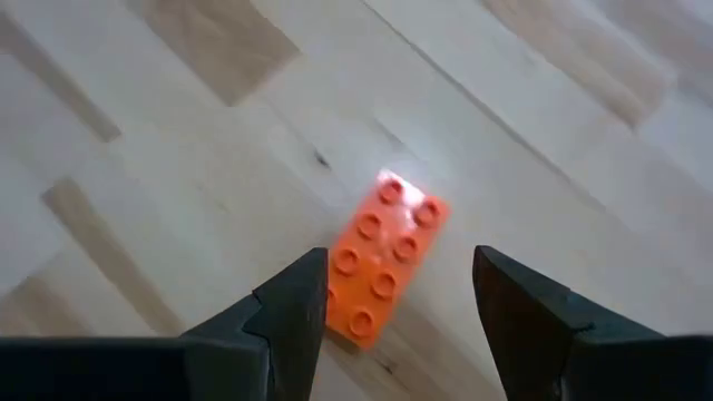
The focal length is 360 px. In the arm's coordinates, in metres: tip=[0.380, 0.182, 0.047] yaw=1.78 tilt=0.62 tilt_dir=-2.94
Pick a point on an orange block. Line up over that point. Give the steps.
Orange block: pixel (382, 258)
Where the gripper would land: (390, 270)
Error right in the picture ≈ -0.003 m
Error up in the picture ≈ 0.004 m
Picture right, in the arm's axes = (cos(yaw), sin(yaw)) = (cos(1.78), sin(1.78)) = (-0.208, 0.978)
Picture up, in the arm's axes = (-sin(yaw), cos(yaw)) = (-0.978, -0.208)
Move = error right × picture right + error up × picture up = -0.003 × (-0.208, 0.978) + 0.004 × (-0.978, -0.208) = (-0.003, -0.004) m
Target = tip + move = (0.380, 0.182) + (-0.003, -0.004) = (0.377, 0.178) m
Length of the move = √((-0.003)² + (-0.004)²) = 0.005 m
Already lined up (within 0.02 m)? 0.005 < 0.02, so yes
